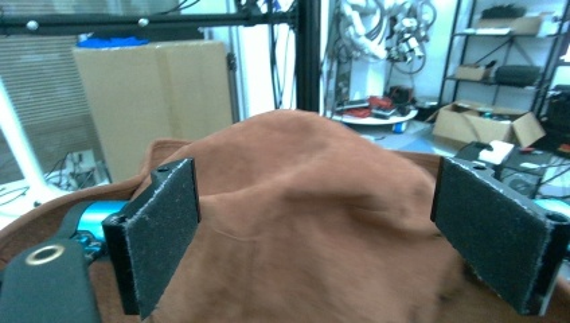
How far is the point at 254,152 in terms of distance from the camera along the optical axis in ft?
0.581

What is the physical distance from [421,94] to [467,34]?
722mm

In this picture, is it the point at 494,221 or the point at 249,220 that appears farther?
the point at 249,220

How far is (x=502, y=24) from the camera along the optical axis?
2.469 metres

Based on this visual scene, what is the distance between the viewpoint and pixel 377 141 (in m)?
2.597

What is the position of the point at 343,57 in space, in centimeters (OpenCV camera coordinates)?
(57.6, -101.8, 286.4)

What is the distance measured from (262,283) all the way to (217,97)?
1.776m

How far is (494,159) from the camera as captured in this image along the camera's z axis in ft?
4.461

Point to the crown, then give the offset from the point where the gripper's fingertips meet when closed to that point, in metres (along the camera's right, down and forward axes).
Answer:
[309, 202], offset (0.003, 0.014, 0.029)

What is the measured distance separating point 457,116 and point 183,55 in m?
2.049

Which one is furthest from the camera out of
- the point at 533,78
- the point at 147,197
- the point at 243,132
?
the point at 533,78

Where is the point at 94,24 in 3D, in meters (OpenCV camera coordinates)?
(-0.532, -0.381, 0.811)

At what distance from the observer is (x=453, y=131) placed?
234.0 cm

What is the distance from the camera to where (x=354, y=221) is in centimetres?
14.9

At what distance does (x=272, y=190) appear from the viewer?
0.463ft

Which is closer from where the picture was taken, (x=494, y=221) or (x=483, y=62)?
(x=494, y=221)

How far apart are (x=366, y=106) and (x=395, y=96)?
0.448m

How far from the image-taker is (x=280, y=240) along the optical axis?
0.475ft
